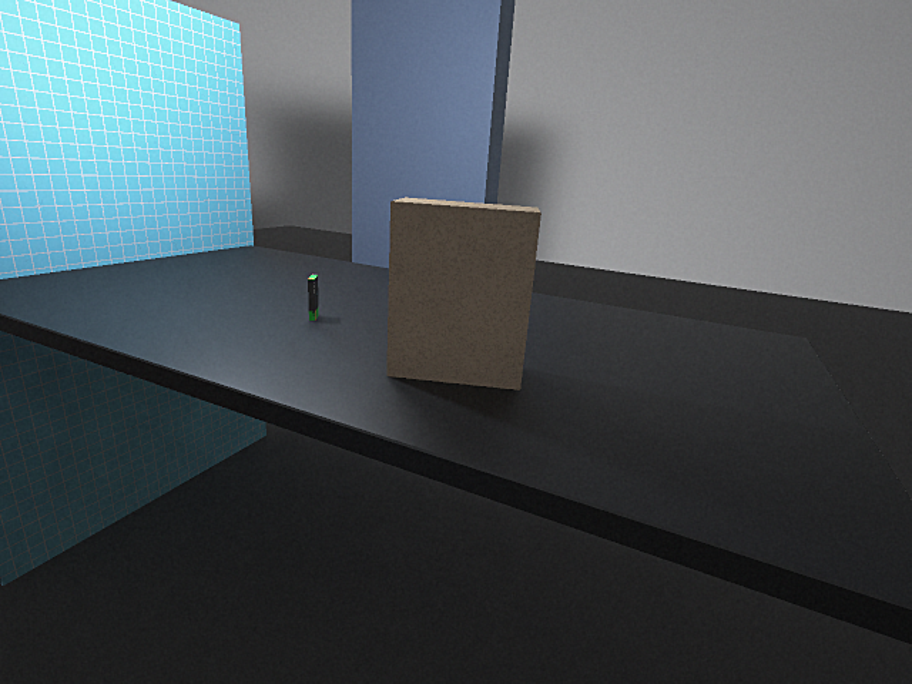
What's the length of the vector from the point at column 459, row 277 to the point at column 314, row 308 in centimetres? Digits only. 33
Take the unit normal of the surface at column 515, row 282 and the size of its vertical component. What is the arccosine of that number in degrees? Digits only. 90
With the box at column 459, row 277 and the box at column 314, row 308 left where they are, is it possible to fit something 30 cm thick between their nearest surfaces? no
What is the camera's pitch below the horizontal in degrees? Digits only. 19
